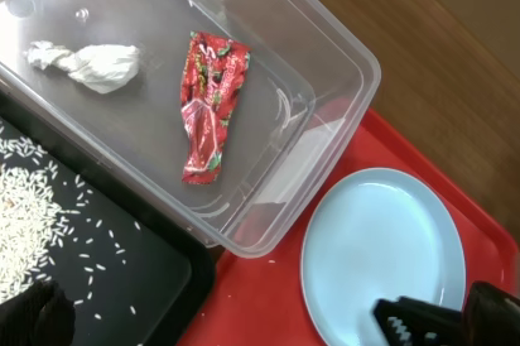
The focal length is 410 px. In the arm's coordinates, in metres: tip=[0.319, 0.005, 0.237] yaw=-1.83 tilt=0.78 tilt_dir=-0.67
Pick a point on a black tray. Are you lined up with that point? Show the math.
Black tray: pixel (162, 283)
Going straight down, the gripper lands at: (147, 270)
Error right in the picture ≈ 0.012 m
Error up in the picture ≈ -0.009 m
Picture right, in the arm's axes = (cos(yaw), sin(yaw)) = (cos(-1.83), sin(-1.83)) = (-0.256, -0.967)
Picture up, in the arm's axes = (-sin(yaw), cos(yaw)) = (0.967, -0.256)
Move = error right * picture right + error up * picture up = 0.012 * (-0.256, -0.967) + (-0.009) * (0.967, -0.256) = (-0.012, -0.009) m
Goal = tip + move = (0.319, 0.005) + (-0.012, -0.009) = (0.307, -0.004) m
Distance to move = sqrt((-0.012)^2 + (-0.009)^2) = 0.015 m
Lined up (within 0.02 m)? 0.015 < 0.02, so yes
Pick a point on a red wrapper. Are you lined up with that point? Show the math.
Red wrapper: pixel (218, 57)
Going straight down, the gripper lands at: (147, 270)
Error right in the picture ≈ 0.045 m
Error up in the picture ≈ 0.183 m
Picture right, in the arm's axes = (cos(yaw), sin(yaw)) = (cos(-1.83), sin(-1.83)) = (-0.256, -0.967)
Picture up, in the arm's axes = (-sin(yaw), cos(yaw)) = (0.967, -0.256)
Move = error right * picture right + error up * picture up = 0.045 * (-0.256, -0.967) + 0.183 * (0.967, -0.256) = (0.165, -0.090) m
Goal = tip + move = (0.319, 0.005) + (0.165, -0.090) = (0.484, -0.085) m
Distance to move = sqrt(0.165^2 + (-0.090)^2) = 0.188 m
Lined up (within 0.02 m)? 0.188 >= 0.02, so no
